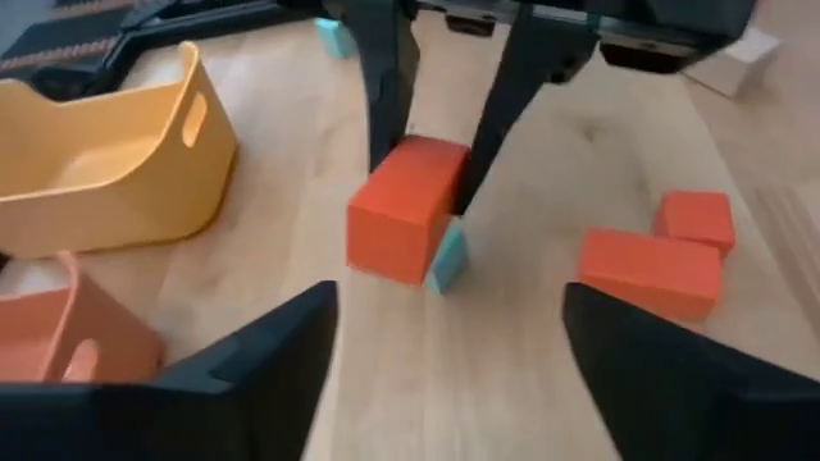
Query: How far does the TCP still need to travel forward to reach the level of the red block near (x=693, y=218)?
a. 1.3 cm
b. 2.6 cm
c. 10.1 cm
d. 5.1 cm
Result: c.
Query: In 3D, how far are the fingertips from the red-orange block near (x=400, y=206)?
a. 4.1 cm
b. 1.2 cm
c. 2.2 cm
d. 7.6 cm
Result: a.
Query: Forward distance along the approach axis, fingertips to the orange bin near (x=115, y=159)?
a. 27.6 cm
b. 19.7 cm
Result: a.
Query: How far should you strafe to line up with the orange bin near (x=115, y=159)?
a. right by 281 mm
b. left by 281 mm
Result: b.
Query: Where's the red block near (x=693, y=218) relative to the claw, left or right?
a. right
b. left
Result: a.
